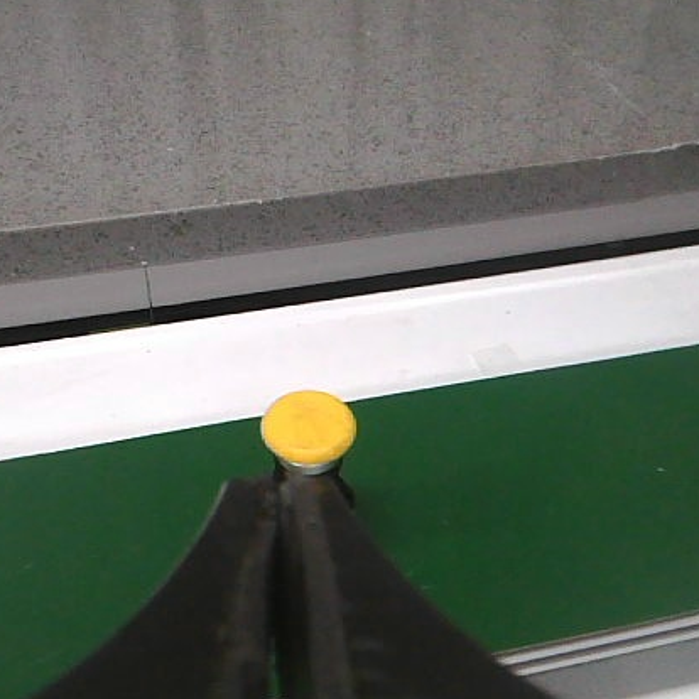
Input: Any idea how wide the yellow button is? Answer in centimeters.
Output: About 3.5 cm.
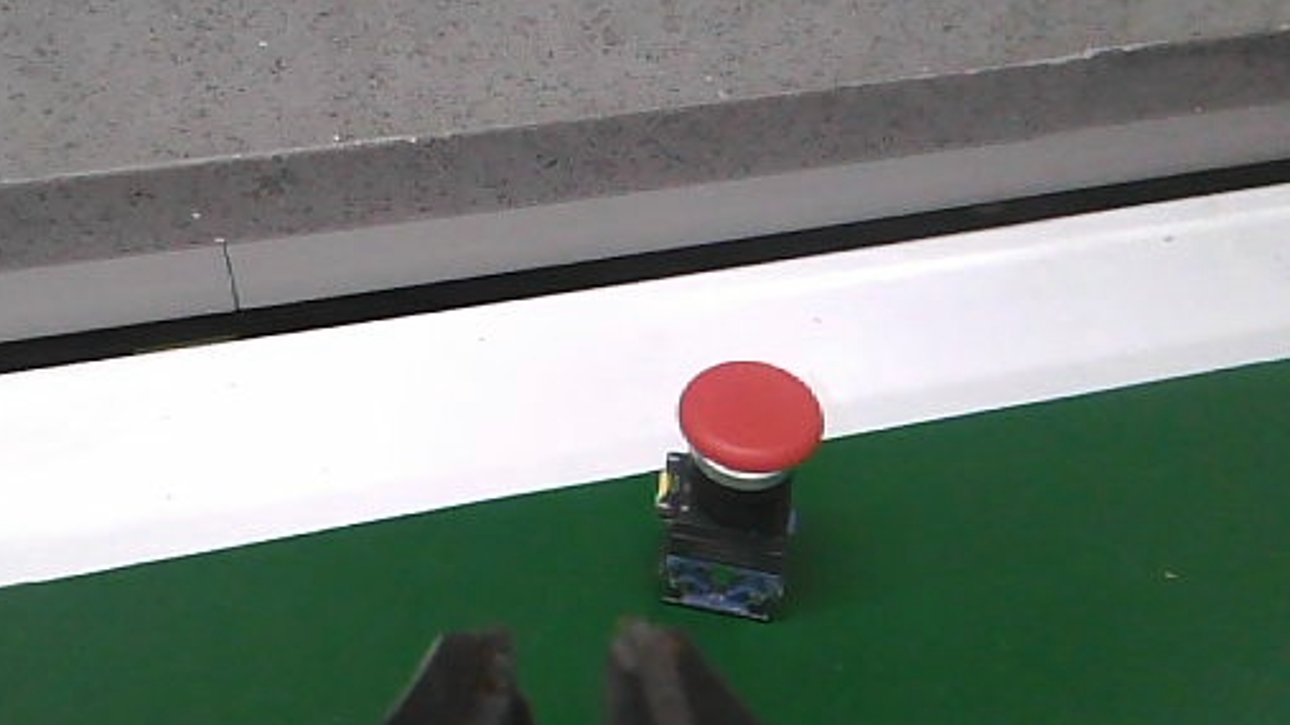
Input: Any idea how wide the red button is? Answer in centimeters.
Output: About 3.7 cm.
